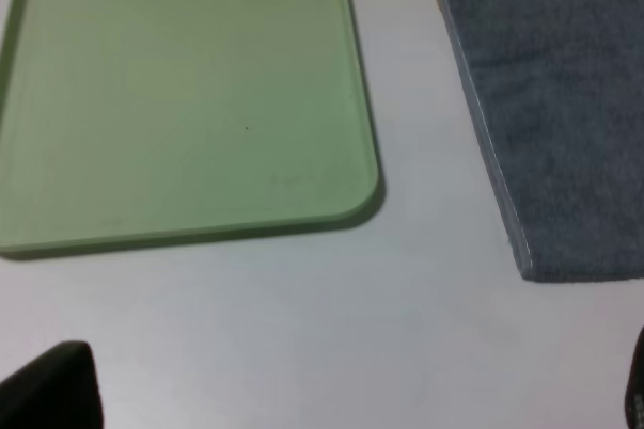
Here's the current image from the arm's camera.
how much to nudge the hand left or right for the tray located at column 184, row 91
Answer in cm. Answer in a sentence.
With respect to the gripper tips, the lateral displacement of the tray located at column 184, row 91 is 11.2 cm left.
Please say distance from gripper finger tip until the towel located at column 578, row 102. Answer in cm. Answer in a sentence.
From the fingertips, the distance to the towel located at column 578, row 102 comes to 38.6 cm.
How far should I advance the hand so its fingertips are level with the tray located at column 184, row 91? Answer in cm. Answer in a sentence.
Moving straight along its axis, the tool tip reaches the level of the tray located at column 184, row 91 after 36.5 cm.
